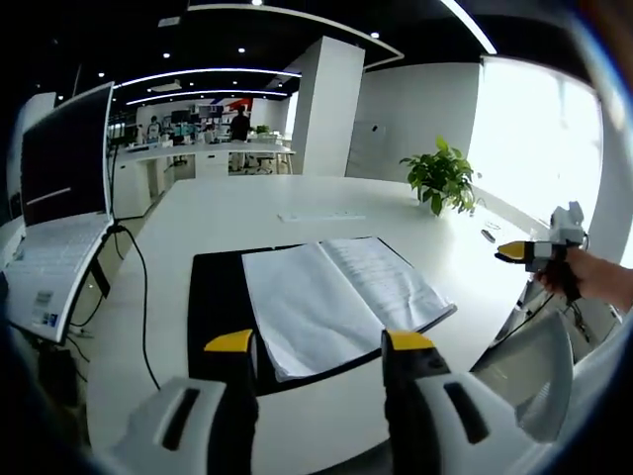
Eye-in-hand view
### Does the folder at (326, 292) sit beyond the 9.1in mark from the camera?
yes

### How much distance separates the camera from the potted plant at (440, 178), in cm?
It's about 78cm away.

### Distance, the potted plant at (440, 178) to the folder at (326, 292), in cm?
That's roughly 76cm.

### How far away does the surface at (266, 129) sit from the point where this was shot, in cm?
473cm from the camera.

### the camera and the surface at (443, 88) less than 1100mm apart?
no

